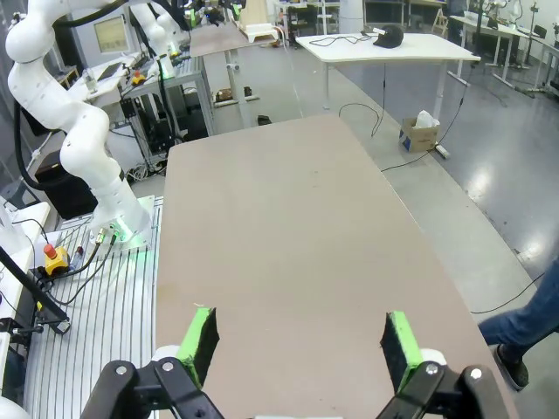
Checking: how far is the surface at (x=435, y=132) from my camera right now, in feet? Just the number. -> 7.4
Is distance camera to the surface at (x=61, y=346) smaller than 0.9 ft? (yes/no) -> no
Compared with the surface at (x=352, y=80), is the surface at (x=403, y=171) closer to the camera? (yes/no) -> yes
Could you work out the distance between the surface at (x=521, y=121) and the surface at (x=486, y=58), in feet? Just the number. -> 6.8
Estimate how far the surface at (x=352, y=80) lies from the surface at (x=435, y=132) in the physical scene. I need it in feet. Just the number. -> 5.4
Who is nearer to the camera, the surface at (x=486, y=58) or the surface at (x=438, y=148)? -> surface at (x=438, y=148)
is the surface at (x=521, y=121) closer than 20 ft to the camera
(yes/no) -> yes
